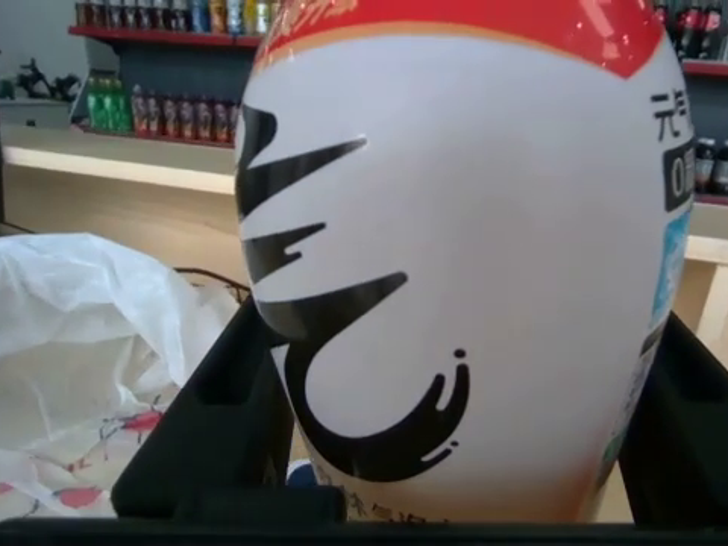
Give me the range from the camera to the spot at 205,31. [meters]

1.709

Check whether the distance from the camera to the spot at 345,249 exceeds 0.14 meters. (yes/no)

no

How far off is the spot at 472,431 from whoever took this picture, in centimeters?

6.9

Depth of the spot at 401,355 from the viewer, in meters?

0.067

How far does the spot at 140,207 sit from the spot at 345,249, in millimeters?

639

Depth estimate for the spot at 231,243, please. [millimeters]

613

